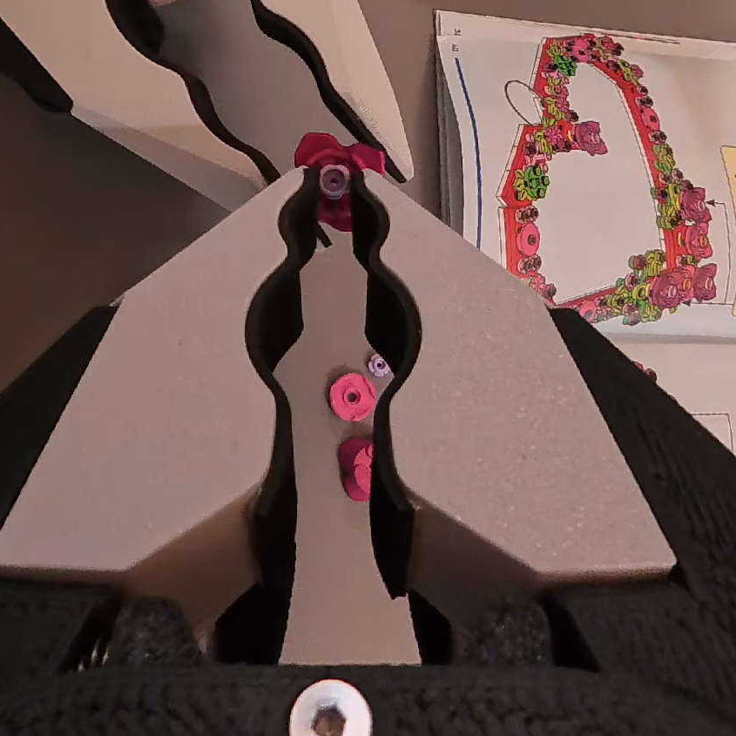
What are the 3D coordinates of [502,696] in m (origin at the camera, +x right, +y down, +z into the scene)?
(0.009, 0.023, 0.058)

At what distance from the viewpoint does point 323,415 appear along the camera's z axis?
0.805 feet

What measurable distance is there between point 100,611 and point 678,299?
0.247 metres

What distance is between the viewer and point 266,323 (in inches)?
3.87

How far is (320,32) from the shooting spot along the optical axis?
139mm

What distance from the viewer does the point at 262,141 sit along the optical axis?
242mm

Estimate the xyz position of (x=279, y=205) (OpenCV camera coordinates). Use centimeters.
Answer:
(-1.5, -2.8, 11.4)

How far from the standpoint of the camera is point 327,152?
147mm

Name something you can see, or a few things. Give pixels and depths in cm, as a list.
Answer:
- flower (338, 153): 14.6 cm
- open instruction booklet (632, 172): 25.6 cm

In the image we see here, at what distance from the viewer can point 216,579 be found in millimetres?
75

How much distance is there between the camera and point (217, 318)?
9.4 cm

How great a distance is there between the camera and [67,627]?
64 millimetres
